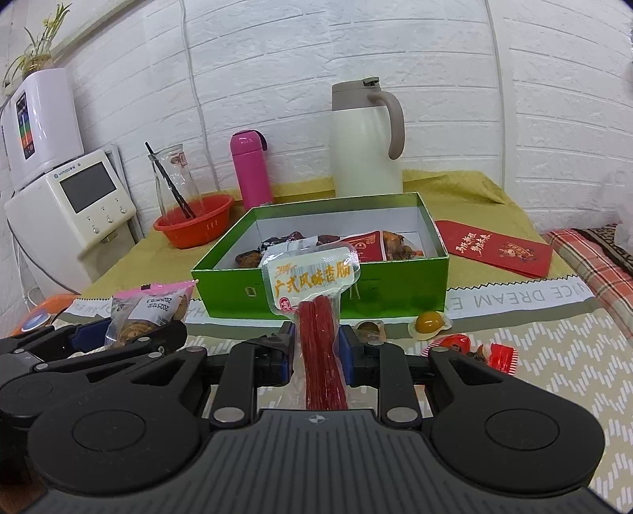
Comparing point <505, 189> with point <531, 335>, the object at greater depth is point <505, 189>.
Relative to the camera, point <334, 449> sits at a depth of 4.6 cm.
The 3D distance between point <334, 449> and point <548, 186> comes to 77.2 cm.
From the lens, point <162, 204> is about 54.6 cm away.
